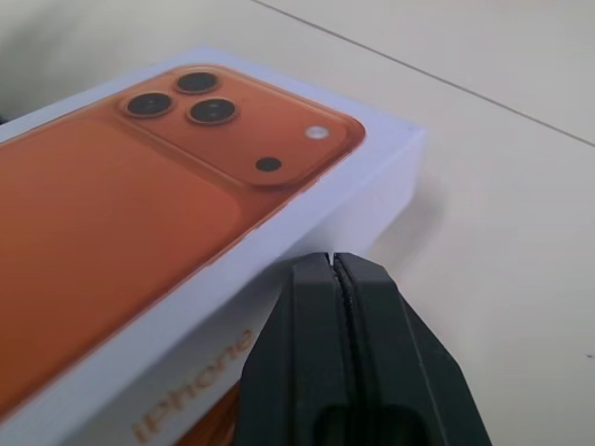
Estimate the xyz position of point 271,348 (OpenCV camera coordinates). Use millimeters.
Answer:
(-4, 19, 68)

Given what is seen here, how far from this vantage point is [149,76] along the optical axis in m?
0.151

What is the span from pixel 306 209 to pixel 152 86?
0.077 m

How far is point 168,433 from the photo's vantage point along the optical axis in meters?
0.086

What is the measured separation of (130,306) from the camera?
0.268 feet

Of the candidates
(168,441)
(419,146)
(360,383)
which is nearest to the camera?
(360,383)

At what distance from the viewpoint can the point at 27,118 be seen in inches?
5.19

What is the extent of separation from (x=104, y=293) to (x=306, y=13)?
22.8 centimetres

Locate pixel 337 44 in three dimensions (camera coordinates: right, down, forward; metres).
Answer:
(0.022, -0.096, 0.246)

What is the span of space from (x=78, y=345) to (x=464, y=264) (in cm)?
13.1

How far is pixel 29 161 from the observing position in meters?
0.117

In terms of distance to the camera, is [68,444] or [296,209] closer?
[68,444]

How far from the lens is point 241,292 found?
86 mm

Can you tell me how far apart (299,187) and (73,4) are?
0.219 m

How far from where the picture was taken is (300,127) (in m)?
0.127

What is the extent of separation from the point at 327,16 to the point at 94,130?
0.180m

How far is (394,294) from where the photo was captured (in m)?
0.076

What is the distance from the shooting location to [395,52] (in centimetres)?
24.9

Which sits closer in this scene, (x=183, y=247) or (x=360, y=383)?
(x=360, y=383)

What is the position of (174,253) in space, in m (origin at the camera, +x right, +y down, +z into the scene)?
(-0.025, 0.006, 0.091)

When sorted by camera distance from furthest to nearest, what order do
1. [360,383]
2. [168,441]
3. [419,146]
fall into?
[419,146] → [168,441] → [360,383]

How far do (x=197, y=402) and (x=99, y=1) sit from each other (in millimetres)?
244

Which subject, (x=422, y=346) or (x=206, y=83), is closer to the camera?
(x=422, y=346)
